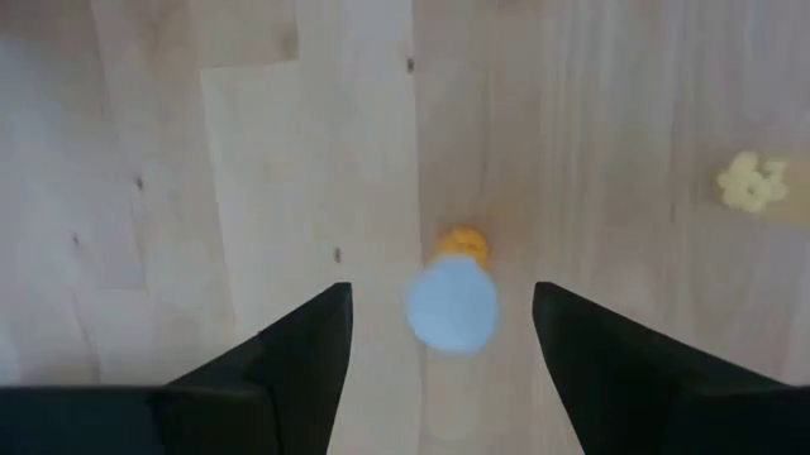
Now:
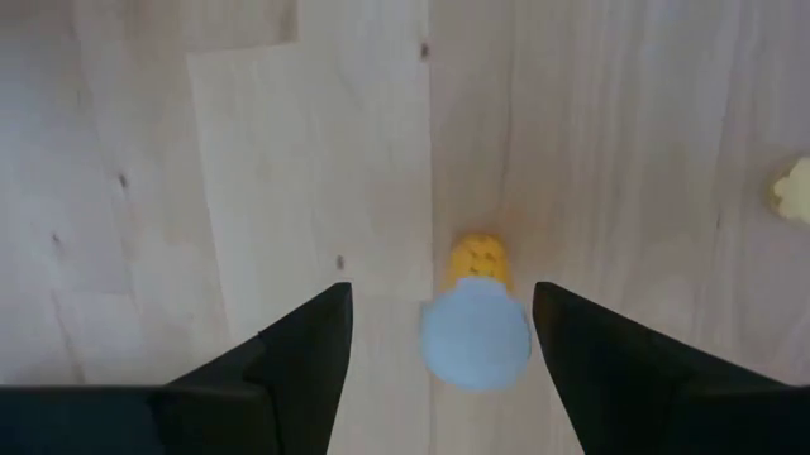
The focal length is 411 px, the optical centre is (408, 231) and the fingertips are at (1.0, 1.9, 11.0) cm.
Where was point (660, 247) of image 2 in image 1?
[622, 237]
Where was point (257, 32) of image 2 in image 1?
[263, 50]
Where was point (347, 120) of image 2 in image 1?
[343, 128]
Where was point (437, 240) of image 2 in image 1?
[424, 234]
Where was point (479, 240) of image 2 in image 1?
[462, 232]
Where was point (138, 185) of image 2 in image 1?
[152, 188]
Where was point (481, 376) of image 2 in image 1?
[460, 341]
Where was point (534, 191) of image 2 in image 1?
[510, 188]
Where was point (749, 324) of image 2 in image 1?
[703, 310]
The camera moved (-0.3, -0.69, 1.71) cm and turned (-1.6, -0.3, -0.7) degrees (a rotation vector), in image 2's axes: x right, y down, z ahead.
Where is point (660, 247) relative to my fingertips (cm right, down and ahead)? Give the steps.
Match in image 1: (622, 237)
Lens distortion: small
Corrected for the turn = (622, 237) rotated by (1.6, 0.3, 0.7) degrees = (625, 228)
Parallax in x = 625 - 660 = -35 px
Pixels from centre = 625 - 408 = 217 px
Depth = (focal length * move right - pixels from centre * move ahead) / parallax = (411 * (-0.3) - 217 * 1.71) / (-35) = (-123.3 - 371.07) / (-35) = -494.37 / (-35) = 14.1 cm
Right of the camera = (x - centre x) * depth / focal length = (660 - 408) * 14.1 / 411 = 8.6 cm
Down from the camera = (y - centre y) * depth / focal length = (247 - 231) * 14.1 / 411 = 0.5 cm
Offset = (right, down, depth) - fingertips = (8.6, 0.5, 14.1) - (1.0, 1.9, 11.0) = (7.6, -1.4, 3.1) cm
Would the fingertips close on that exact spot? no
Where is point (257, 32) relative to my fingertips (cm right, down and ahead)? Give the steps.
Match in image 1: (263, 50)
Lens distortion: small
Corrected for the turn = (263, 50) rotated by (1.6, 0.3, 0.7) degrees = (266, 35)
Parallax in x = 266 - 257 = 9 px, too small to triangulate
Depth by eye: about 14.8 cm
Right of the camera = (x - centre x) * depth / focal length = (257 - 408) * 14.8 / 411 = -5.4 cm
Down from the camera = (y - centre y) * depth / focal length = (32 - 231) * 14.8 / 411 = -7.2 cm
Offset = (right, down, depth) - fingertips = (-5.4, -7.2, 14.8) - (1.0, 1.9, 11.0) = (-6.4, -9.1, 3.8) cm
Would the fingertips close on that exact spot? no
